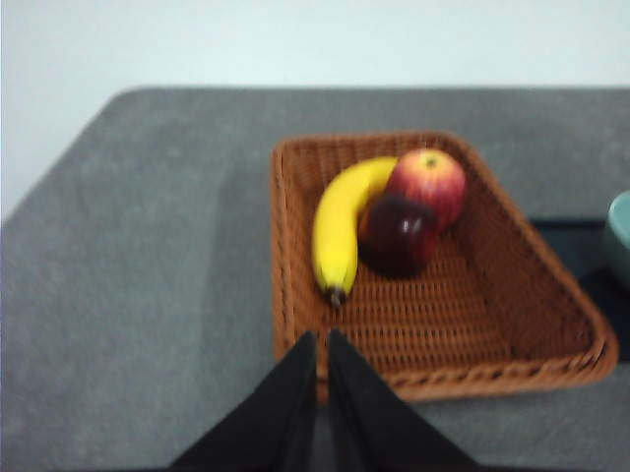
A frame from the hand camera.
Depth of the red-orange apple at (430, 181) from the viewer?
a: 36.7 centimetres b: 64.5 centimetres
a
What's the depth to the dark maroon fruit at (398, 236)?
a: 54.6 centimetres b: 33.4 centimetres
b
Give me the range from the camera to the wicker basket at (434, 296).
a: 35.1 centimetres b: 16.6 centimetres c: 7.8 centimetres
a
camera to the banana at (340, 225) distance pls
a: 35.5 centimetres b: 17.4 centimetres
a
